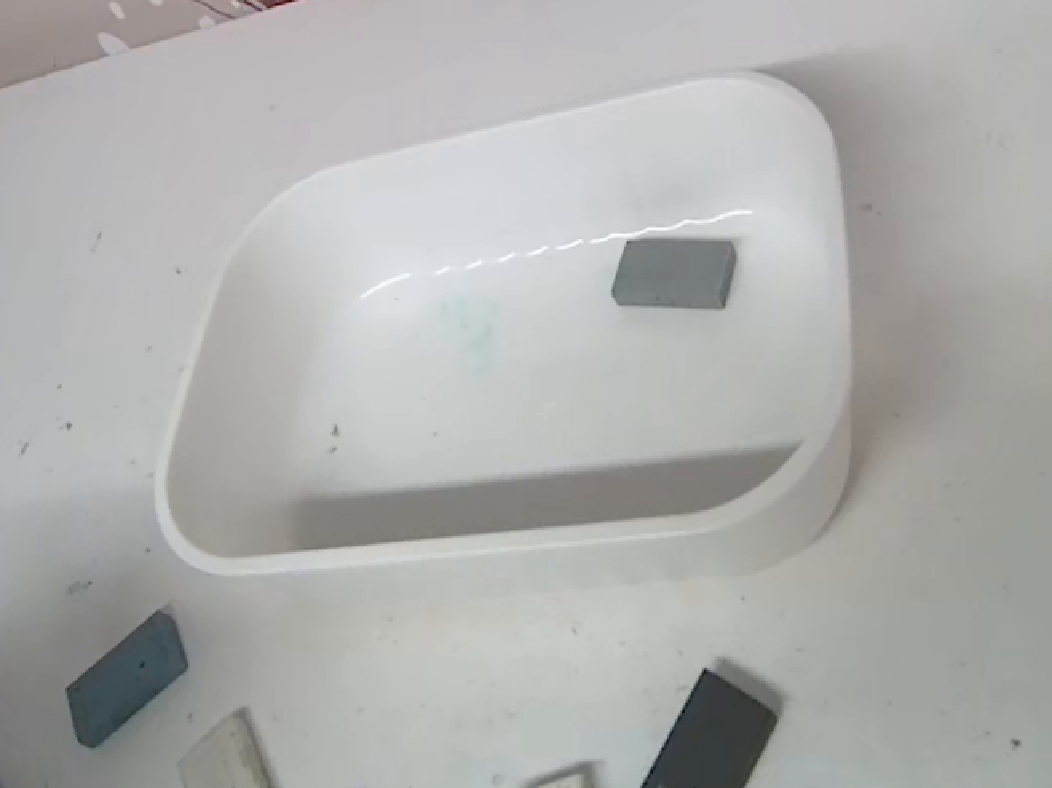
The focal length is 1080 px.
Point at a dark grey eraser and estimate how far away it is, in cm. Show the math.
Location: (663, 268)
Edges: (617, 270), (733, 275)
Span in pixels = sqrt((733 - 617)^2 + (275 - 270)^2) = 116 px
Actual span: about 4.6 cm
Depth = focal length * actual span / span in pixels = 1080 * 4.6 / 116 = 42.8 cm
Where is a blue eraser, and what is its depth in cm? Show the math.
Location: (142, 667)
Edges: (72, 725), (180, 633)
Span in pixels = sqrt((180 - 72)^2 + (725 - 633)^2) = 142 px
Actual span: about 5.3 cm
Depth = focal length * actual span / span in pixels = 1080 * 5.3 / 142 = 40.3 cm
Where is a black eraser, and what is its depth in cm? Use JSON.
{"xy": [717, 740], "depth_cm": 31.9}
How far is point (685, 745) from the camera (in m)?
0.321
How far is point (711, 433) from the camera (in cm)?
38.3
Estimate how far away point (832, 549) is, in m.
0.346
